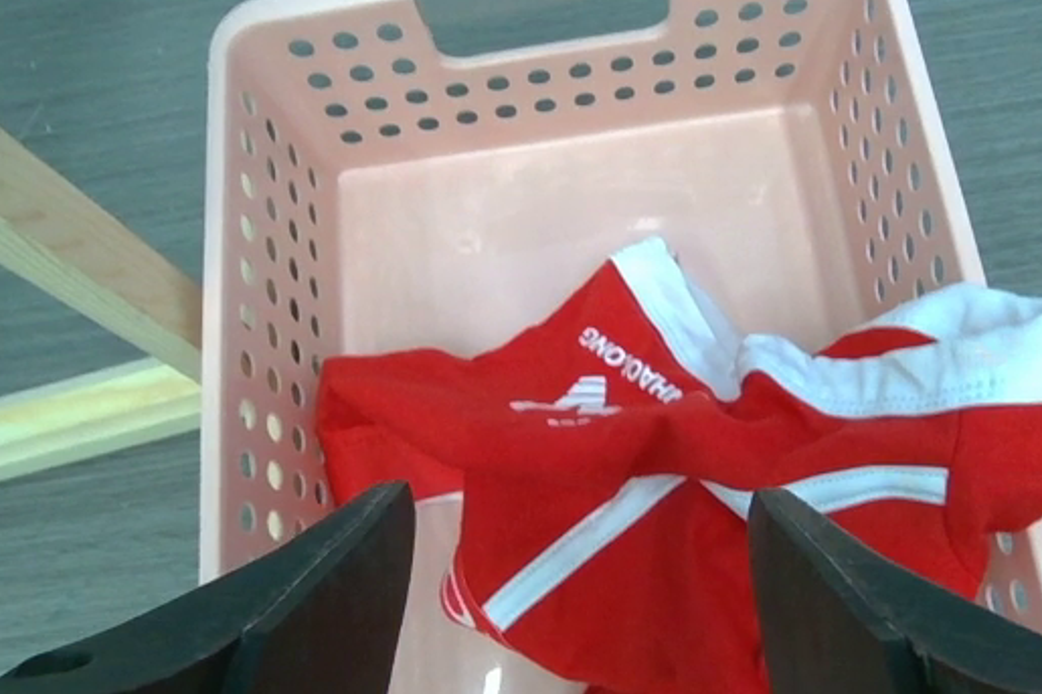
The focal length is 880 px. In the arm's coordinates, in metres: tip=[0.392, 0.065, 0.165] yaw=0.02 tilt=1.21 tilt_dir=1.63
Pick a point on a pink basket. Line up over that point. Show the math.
Pink basket: pixel (433, 183)
Where the gripper would land: (614, 579)
Offset right in the picture ≈ -0.073 m
Offset up in the picture ≈ 0.162 m
Picture right, in the arm's axes = (cos(yaw), sin(yaw)) = (cos(0.02), sin(0.02)) = (1.000, 0.020)
Picture up, in the arm's axes = (-sin(yaw), cos(yaw)) = (-0.020, 1.000)
Move = offset right × picture right + offset up × picture up = -0.073 × (1.000, 0.020) + 0.162 × (-0.020, 1.000) = (-0.076, 0.161) m
Goal = tip + move = (0.392, 0.065) + (-0.076, 0.161) = (0.316, 0.226) m
Length of the move = √((-0.076)² + 0.161²) = 0.178 m
Lined up to begin with (within 0.02 m)? 0.178 ≥ 0.02, so no
